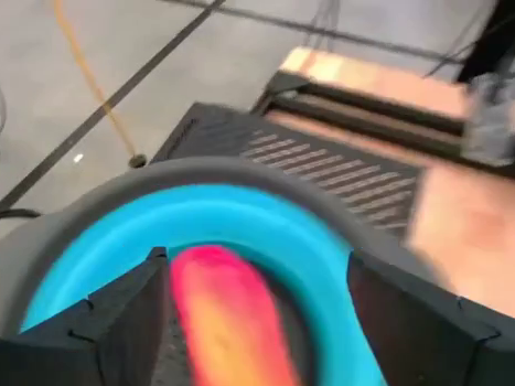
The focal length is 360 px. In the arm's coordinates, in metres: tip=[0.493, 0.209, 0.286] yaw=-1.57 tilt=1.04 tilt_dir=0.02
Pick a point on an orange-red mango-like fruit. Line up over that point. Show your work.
Orange-red mango-like fruit: pixel (221, 314)
Spot straight below the gripper: (253, 353)
Gap right in the picture: about -0.016 m
Gap up in the picture: about 0.019 m
Picture right, in the arm's axes = (cos(yaw), sin(yaw)) = (cos(-1.57), sin(-1.57)) = (0.001, -1.000)
Picture up, in the arm's axes = (-sin(yaw), cos(yaw)) = (1.000, 0.001)
Move = gap right * picture right + gap up * picture up = -0.016 * (0.001, -1.000) + 0.019 * (1.000, 0.001) = (0.019, 0.016) m
New position = tip + move = (0.493, 0.209) + (0.019, 0.016) = (0.512, 0.225) m
Length of the move = sqrt(0.019^2 + 0.016^2) = 0.025 m
Lined up already (within 0.02 m)? 0.025 >= 0.02, so no
